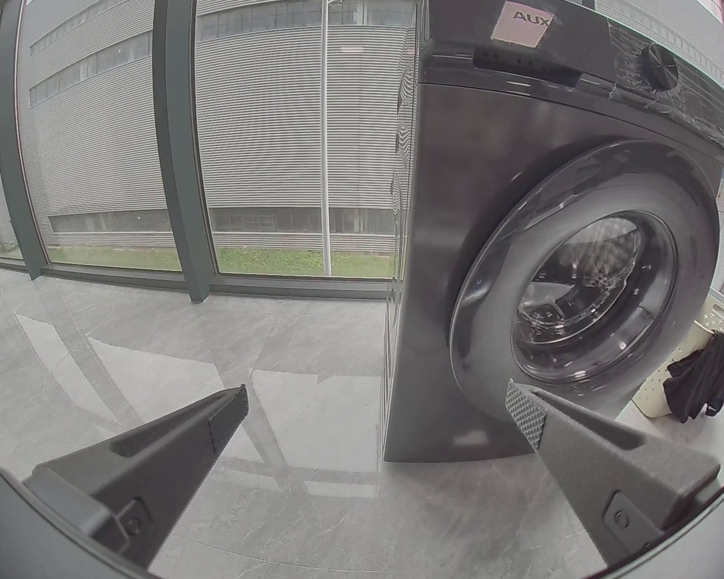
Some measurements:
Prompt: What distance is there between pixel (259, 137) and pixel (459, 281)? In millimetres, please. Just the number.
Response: 935

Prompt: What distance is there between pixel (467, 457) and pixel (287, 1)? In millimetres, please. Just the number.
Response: 1453

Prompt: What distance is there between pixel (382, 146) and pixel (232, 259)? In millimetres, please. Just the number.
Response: 808

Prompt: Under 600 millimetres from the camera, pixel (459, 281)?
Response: yes

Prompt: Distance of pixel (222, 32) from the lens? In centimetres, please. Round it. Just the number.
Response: 68

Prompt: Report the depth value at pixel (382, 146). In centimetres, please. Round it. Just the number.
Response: 89

